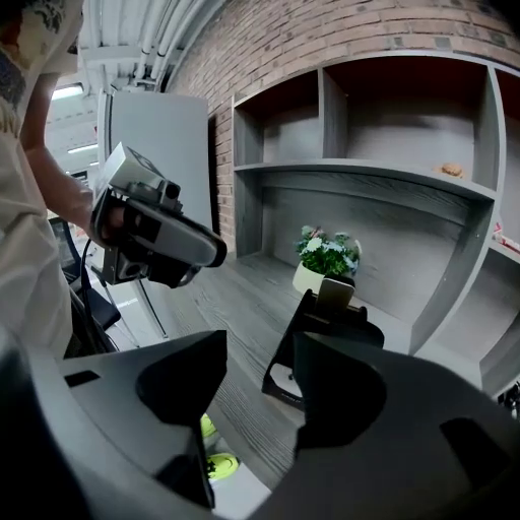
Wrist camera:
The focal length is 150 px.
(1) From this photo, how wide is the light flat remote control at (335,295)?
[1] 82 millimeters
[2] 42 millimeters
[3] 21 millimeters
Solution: [2] 42 millimeters
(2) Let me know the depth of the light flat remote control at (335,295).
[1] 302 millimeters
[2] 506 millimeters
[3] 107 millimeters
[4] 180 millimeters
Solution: [4] 180 millimeters
